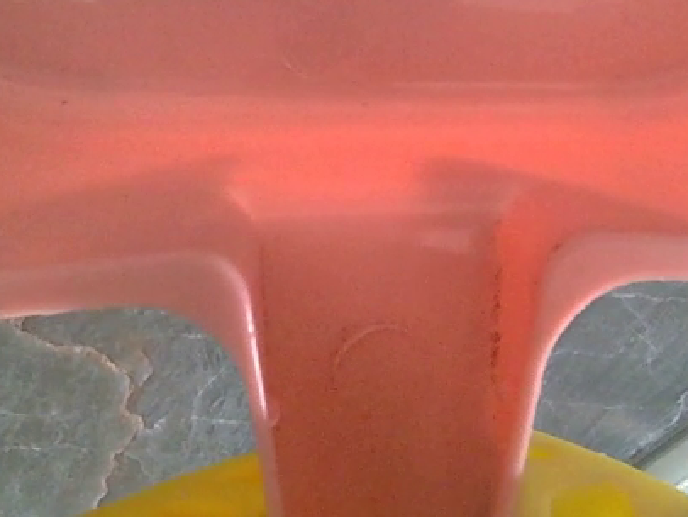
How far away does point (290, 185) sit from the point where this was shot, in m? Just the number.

0.062

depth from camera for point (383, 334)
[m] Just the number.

0.063

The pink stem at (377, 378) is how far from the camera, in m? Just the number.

0.064

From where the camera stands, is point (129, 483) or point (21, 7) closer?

point (21, 7)

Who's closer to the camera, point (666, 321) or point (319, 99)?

point (319, 99)

